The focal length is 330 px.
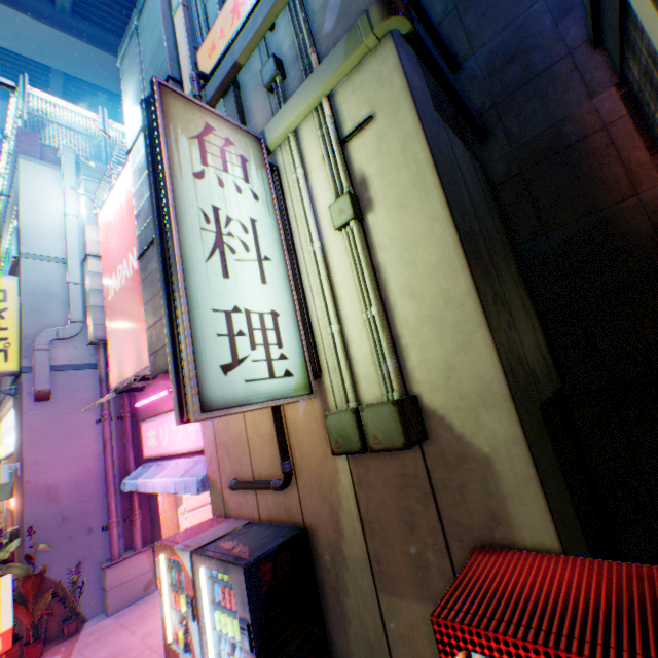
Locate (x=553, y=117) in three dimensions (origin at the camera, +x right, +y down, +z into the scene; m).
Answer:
(3.13, -2.94, 4.58)

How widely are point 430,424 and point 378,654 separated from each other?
2.47 metres

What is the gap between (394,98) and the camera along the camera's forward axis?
11.0 feet

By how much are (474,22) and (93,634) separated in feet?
43.6

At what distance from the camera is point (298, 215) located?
4242 millimetres

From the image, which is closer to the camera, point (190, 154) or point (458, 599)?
point (458, 599)

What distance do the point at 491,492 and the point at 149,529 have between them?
934 cm

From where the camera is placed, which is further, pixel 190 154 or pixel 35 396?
pixel 35 396

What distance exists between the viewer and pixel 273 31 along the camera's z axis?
4.66 m

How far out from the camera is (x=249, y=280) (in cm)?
340

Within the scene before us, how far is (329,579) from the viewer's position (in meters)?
3.77

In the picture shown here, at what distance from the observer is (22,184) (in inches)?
350

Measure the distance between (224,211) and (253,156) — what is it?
43.1 inches

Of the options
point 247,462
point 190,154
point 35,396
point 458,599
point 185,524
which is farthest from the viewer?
point 185,524

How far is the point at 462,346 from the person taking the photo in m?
2.84

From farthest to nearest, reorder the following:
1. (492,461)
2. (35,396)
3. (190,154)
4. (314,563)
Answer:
(35,396) → (314,563) → (190,154) → (492,461)

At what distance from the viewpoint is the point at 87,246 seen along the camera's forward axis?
922 cm

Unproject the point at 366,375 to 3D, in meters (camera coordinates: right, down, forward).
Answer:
(0.40, 0.50, 3.49)

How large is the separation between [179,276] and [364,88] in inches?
112

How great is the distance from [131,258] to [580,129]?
8.64 meters

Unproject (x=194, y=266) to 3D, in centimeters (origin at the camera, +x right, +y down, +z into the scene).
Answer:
(-122, -56, 298)

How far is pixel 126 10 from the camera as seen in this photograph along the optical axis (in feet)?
55.2

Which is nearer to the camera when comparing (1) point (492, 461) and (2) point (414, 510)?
(1) point (492, 461)
